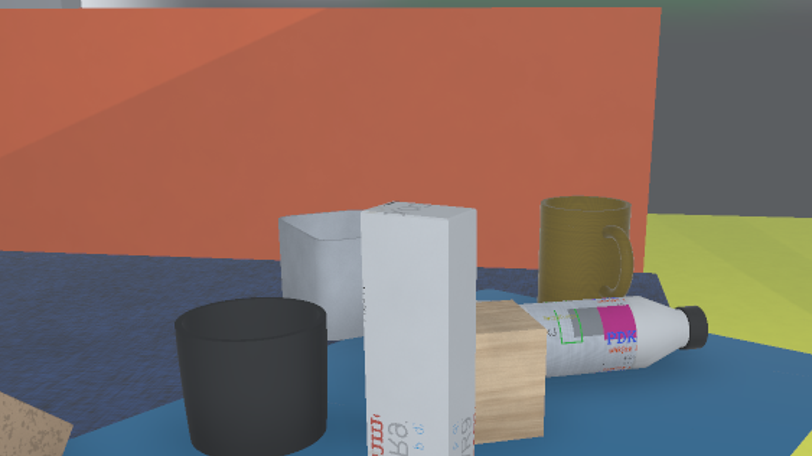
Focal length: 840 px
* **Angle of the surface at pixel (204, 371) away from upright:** 1°
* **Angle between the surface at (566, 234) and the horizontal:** 90°
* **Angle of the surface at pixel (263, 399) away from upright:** 2°
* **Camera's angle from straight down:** 79°
